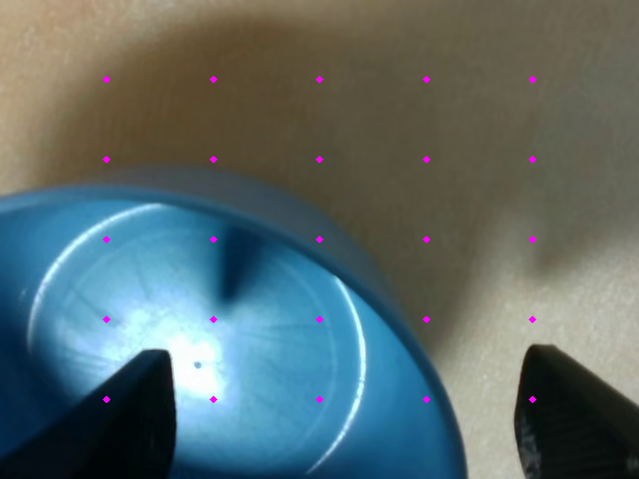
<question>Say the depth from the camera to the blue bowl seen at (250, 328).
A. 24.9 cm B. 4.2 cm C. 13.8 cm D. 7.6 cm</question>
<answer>C</answer>
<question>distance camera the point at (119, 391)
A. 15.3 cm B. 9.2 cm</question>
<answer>B</answer>
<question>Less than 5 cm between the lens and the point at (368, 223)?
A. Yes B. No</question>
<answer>B</answer>
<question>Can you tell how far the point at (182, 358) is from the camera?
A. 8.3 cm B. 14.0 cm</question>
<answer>B</answer>
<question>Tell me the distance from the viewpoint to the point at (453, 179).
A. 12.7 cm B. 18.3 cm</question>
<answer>A</answer>
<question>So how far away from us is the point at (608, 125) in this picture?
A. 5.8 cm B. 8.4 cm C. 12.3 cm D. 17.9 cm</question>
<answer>C</answer>
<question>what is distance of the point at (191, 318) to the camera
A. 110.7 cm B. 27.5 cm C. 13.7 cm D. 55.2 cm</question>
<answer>C</answer>
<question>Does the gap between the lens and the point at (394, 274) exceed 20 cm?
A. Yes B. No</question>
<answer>B</answer>
